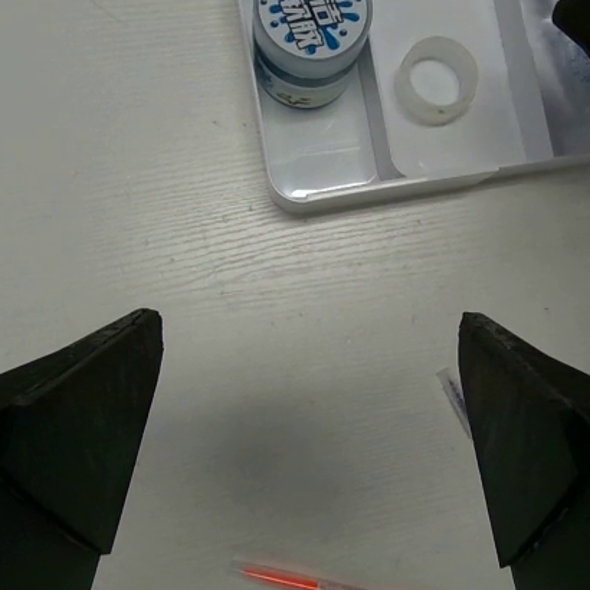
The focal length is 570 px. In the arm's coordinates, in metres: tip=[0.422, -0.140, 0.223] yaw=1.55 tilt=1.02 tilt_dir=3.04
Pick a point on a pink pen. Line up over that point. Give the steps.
Pink pen: at (275, 577)
Spot straight below the gripper: (276, 330)
Offset right in the image: about 0.002 m
Offset up in the image: about -0.150 m
Image right, in the arm's axes = (cos(yaw), sin(yaw)) = (cos(1.55), sin(1.55)) = (0.021, 1.000)
Image up, in the arm's axes = (-sin(yaw), cos(yaw)) = (-1.000, 0.021)
Move = offset right * image right + offset up * image up = 0.002 * (0.021, 1.000) + (-0.150) * (-1.000, 0.021) = (0.150, -0.001) m
Goal = tip + move = (0.422, -0.140) + (0.150, -0.001) = (0.572, -0.141) m
Distance to move = sqrt(0.150^2 + (-0.001)^2) = 0.150 m
Lined up already (within 0.02 m)? 0.150 >= 0.02, so no
